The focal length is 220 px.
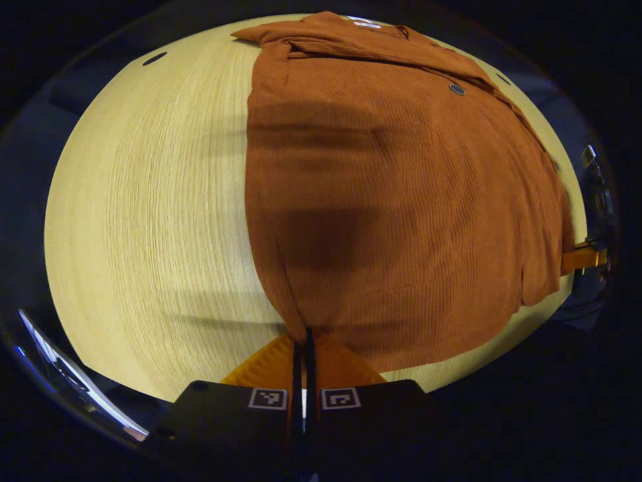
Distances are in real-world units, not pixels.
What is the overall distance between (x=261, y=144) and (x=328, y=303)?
0.434 ft

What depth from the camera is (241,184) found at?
134mm

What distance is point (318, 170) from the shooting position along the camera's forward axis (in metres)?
0.13

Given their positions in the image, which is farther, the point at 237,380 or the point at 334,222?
the point at 334,222

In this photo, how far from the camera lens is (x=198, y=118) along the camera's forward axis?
130mm

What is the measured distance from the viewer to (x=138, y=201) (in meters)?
0.13

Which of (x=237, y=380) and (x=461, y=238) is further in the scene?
(x=461, y=238)

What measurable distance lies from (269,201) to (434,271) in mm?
126

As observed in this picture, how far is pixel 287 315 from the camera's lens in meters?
0.13

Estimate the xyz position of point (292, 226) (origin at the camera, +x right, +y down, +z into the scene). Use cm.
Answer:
(-1.8, -1.0, 13.2)

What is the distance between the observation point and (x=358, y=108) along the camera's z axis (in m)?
0.13

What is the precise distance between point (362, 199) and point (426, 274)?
0.07 m

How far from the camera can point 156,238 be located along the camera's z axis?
134mm

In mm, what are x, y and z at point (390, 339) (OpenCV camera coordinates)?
(52, 82, 137)

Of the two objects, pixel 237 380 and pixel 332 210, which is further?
pixel 332 210

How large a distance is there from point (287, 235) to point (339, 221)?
34 millimetres

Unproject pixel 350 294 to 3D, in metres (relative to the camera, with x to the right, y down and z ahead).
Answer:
(0.019, 0.039, 0.135)

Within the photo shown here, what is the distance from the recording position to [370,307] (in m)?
0.14

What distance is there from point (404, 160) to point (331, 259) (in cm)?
9.5

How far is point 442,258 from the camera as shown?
137 mm

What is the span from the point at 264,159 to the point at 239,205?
3.9cm
